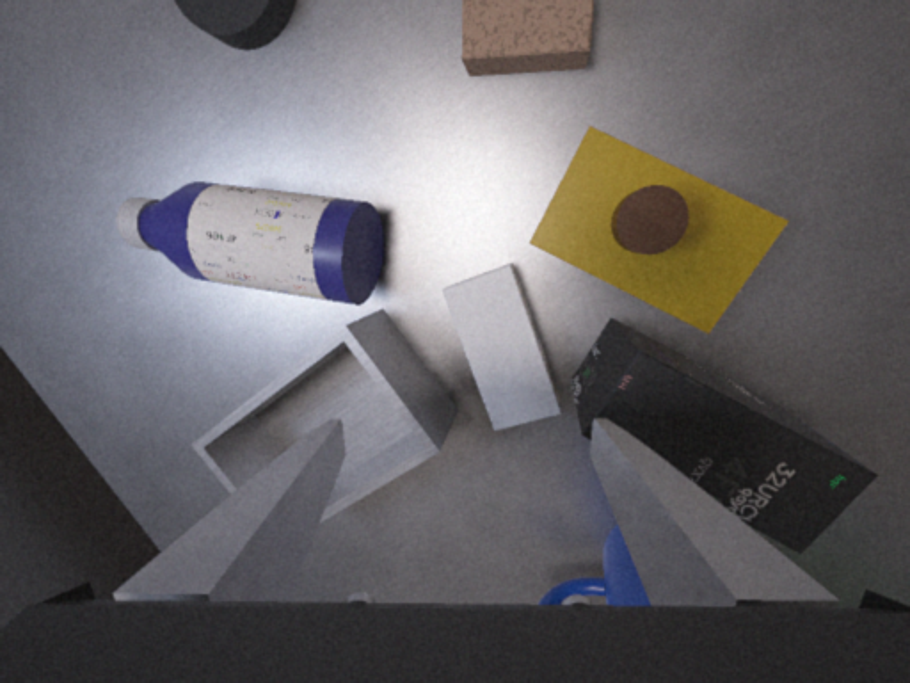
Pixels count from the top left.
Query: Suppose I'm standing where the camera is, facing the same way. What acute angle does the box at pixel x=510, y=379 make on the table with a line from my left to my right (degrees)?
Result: 69°.
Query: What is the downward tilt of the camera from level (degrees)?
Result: 72°.
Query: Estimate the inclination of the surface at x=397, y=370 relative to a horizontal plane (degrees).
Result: 90°.
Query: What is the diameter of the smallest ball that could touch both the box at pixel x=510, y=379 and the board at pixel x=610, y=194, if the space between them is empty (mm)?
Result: 14 mm.
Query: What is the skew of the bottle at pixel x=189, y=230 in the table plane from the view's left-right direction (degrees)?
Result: 7°.
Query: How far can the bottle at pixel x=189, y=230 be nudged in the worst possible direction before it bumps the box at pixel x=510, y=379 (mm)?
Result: 43 mm.
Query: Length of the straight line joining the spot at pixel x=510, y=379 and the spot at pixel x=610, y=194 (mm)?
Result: 109 mm.
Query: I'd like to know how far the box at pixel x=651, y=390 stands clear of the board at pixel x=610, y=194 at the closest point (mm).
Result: 16 mm.
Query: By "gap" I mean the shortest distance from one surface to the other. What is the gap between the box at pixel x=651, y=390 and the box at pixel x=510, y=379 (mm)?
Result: 9 mm.
